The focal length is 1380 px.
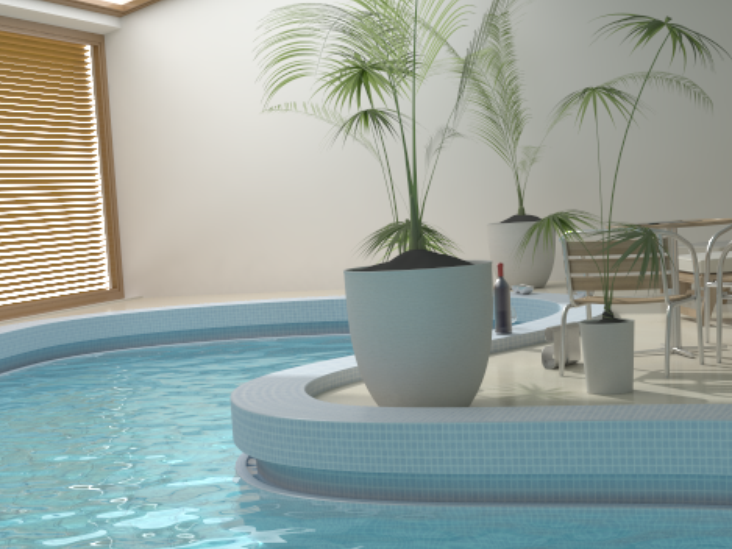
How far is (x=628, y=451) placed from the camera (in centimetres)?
516

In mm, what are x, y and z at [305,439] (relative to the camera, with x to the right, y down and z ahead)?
(-249, 673, 5626)

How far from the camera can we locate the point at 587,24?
1409cm

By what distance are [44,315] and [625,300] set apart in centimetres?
806

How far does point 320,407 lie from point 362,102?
9291 millimetres

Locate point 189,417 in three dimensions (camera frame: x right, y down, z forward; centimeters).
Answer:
(-104, 84, 811)

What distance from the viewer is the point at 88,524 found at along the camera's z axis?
5.40 metres

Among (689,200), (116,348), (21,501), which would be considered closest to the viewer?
(21,501)

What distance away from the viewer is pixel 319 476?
5728 millimetres

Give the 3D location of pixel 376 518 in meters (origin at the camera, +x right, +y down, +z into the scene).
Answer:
(0.04, 0.93, 5.23)

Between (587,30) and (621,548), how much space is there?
10.1m

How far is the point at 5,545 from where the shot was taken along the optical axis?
513cm

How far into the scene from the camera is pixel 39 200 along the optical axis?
14689 mm

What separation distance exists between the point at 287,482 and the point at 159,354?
20.0 feet

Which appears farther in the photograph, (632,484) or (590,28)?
(590,28)

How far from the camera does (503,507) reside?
5294mm

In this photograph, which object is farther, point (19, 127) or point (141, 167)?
point (141, 167)

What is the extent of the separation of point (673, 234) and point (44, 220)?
940 centimetres

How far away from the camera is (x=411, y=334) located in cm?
588

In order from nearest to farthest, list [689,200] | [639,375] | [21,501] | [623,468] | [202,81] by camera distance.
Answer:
[623,468]
[21,501]
[639,375]
[689,200]
[202,81]

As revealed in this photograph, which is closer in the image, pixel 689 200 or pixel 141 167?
pixel 689 200

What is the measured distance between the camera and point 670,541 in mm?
4657

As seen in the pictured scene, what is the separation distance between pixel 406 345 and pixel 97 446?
218 centimetres
